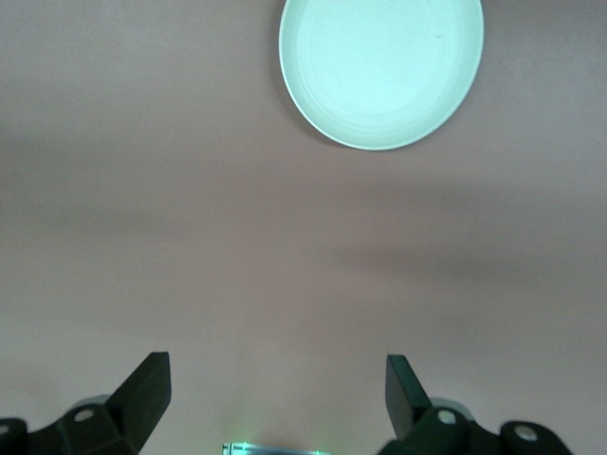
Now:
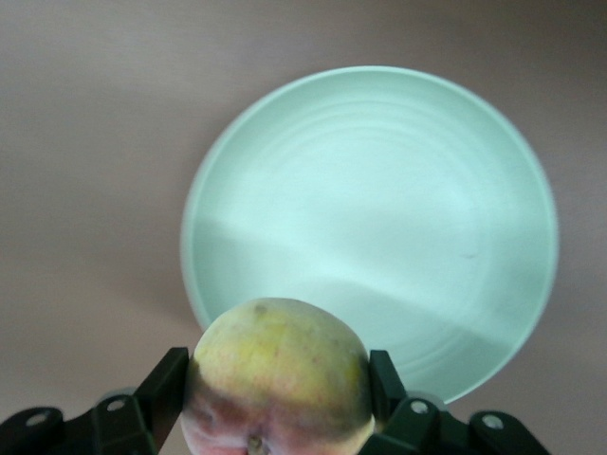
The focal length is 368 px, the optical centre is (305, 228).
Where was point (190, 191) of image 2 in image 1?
[272, 39]
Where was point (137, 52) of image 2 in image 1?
out of view
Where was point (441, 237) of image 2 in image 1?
[419, 28]
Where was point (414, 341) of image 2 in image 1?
[418, 96]
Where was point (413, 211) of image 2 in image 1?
[400, 17]
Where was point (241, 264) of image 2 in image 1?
[311, 75]
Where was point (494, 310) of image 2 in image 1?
[458, 63]
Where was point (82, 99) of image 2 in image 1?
out of view
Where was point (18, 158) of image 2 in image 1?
[167, 48]
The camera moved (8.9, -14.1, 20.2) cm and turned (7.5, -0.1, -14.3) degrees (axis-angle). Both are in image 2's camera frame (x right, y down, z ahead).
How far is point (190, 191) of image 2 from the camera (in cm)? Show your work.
In image 1: (272, 39)
Lens distortion: small
Without the rotation = (272, 39) rotated by (-7.5, 0.1, 14.3) degrees = (314, 94)
Disparity in x = 314 − 190 = 124 px
Pixels from centre = 314 − 305 = 9 px
Depth = (focal length × move right − pixels from centre × move ahead) / disparity = (368 × 8.9 − 9 × 20.2) / 124 = (3275.2 − 181.8) / 124 = 3093.4 / 124 = 24.9 cm
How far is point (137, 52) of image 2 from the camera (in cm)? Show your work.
In image 1: out of view, so can't triangulate
Depth ≈ 23.4 cm
